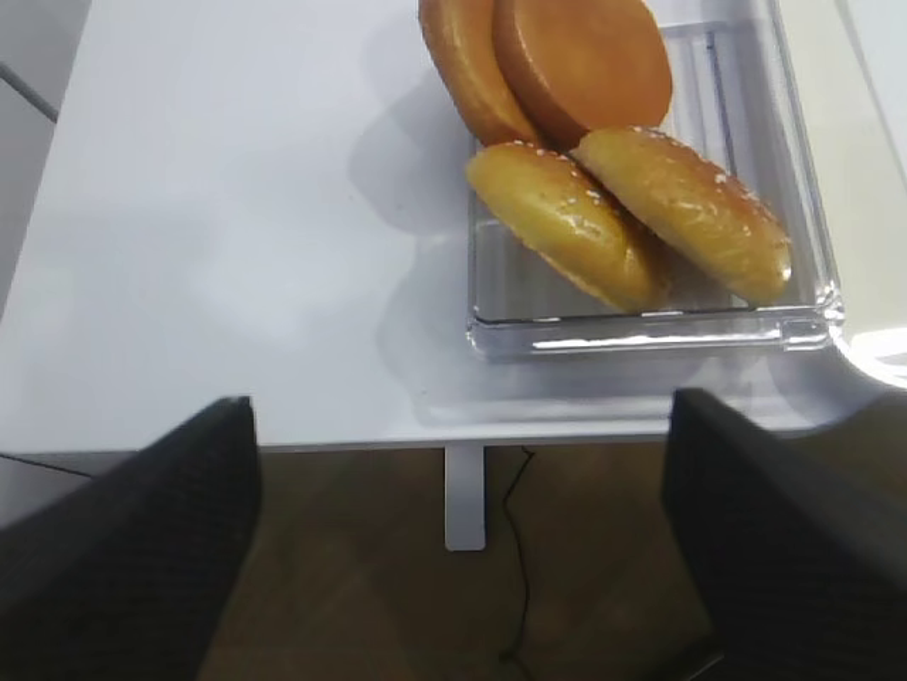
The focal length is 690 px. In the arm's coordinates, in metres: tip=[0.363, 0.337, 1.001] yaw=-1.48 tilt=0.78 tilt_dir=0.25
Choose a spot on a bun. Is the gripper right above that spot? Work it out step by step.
Bun: pixel (533, 187)
Where the gripper would land: (557, 583)
Gap right in the image ≈ 0.014 m (measured parallel to the ground, though from here the point appears left of the landing spot)
Gap up in the image ≈ 0.109 m
Image right, in the arm's axes = (cos(yaw), sin(yaw)) = (cos(-1.48), sin(-1.48)) = (0.091, -0.996)
Image up, in the arm's axes = (-sin(yaw), cos(yaw)) = (0.996, 0.091)
Move = gap right × image right + gap up × image up = 0.014 × (0.091, -0.996) + 0.109 × (0.996, 0.091) = (0.110, -0.004) m
New position = tip + move = (0.363, 0.337) + (0.110, -0.004) = (0.473, 0.333) m
Length of the move = √(0.110² + (-0.004)²) = 0.110 m
Lined up (within 0.02 m)? 0.110 ≥ 0.02, so no
